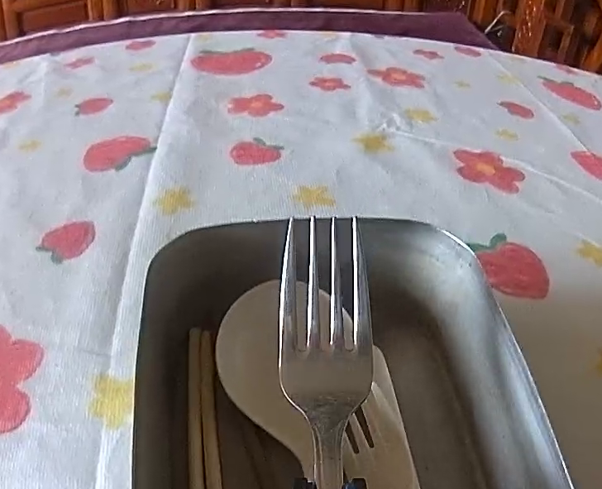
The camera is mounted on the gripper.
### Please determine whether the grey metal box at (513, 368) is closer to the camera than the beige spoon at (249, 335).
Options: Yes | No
Yes

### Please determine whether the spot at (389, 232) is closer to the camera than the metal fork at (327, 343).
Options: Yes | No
No

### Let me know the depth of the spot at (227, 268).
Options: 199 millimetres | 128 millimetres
199 millimetres

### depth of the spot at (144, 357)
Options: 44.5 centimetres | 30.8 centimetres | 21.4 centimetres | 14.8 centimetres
14.8 centimetres

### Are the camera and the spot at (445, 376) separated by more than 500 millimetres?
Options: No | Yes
No

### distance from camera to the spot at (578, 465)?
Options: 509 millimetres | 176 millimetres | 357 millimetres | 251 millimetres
176 millimetres

